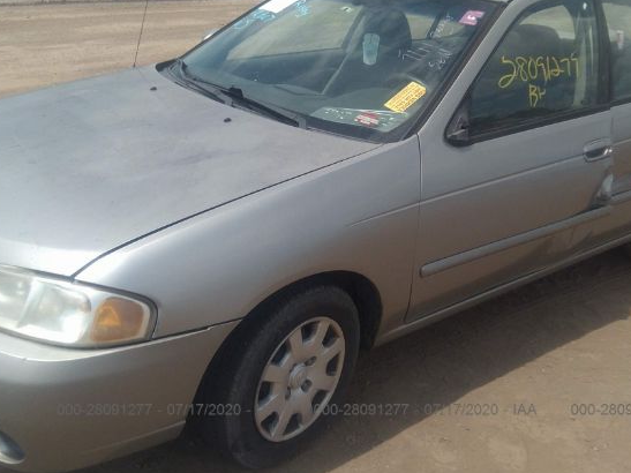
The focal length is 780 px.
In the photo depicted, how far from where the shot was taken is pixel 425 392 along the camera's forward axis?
11.2 ft

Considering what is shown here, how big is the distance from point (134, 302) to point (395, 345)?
1817 millimetres

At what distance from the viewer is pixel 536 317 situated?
4.11 m

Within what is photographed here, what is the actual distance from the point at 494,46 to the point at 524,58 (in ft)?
0.77

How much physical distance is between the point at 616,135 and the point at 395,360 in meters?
1.50

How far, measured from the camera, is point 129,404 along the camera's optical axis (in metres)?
2.32

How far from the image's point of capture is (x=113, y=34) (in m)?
11.1

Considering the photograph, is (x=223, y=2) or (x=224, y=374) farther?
(x=223, y=2)

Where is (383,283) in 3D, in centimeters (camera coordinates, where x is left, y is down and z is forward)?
(-25, 17, 292)

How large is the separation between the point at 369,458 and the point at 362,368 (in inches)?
25.2

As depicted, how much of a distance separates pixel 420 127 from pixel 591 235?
137 cm

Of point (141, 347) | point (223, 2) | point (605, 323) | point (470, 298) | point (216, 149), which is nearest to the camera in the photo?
point (141, 347)

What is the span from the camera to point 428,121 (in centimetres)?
302

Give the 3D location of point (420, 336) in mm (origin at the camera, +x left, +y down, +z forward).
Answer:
(-519, 493, 3880)

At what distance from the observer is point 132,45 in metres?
10.2

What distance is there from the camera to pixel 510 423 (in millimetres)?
3251

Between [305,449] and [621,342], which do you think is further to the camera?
[621,342]

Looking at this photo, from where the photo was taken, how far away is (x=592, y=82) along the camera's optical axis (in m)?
3.69

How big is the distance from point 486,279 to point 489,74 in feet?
2.88

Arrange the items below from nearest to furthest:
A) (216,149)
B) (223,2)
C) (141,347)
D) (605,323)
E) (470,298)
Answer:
(141,347), (216,149), (470,298), (605,323), (223,2)

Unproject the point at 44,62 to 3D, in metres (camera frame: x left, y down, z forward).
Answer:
(3.14, -2.01, 8.98)

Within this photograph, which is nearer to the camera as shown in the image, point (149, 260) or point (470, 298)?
point (149, 260)

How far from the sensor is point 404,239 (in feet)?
9.56
